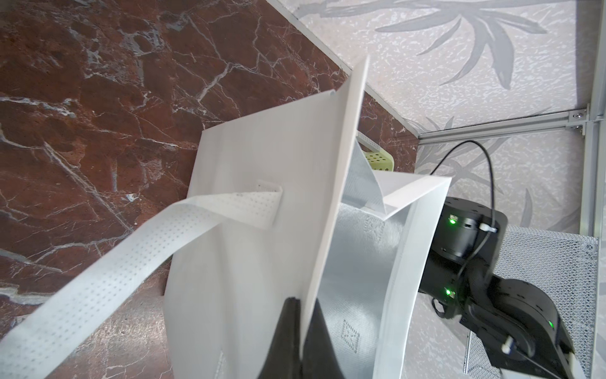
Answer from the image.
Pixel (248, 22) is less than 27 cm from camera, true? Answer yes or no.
no
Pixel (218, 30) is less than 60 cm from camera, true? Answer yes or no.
yes
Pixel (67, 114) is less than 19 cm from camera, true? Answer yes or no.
no
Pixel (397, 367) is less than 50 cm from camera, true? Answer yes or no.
yes
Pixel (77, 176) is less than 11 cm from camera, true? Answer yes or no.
no
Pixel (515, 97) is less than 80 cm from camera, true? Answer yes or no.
yes
